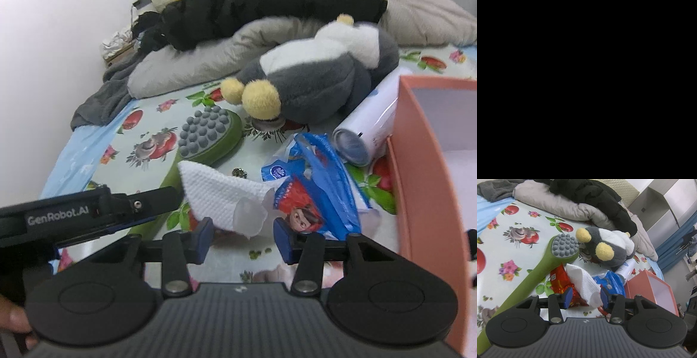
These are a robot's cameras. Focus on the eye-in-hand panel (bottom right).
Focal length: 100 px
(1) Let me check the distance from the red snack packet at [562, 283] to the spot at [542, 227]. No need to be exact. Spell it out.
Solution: Twenty-three centimetres.
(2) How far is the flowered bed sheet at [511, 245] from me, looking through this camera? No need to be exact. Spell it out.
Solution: Twenty-three centimetres.
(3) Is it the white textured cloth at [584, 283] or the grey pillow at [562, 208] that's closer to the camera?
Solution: The white textured cloth.
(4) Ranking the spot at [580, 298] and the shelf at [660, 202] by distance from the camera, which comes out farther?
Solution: The shelf at [660, 202].
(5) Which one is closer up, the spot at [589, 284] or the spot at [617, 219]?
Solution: The spot at [589, 284].
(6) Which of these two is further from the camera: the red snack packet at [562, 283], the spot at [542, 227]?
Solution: The spot at [542, 227].
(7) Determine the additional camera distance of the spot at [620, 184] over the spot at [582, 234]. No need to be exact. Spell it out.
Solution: Ninety-six centimetres.
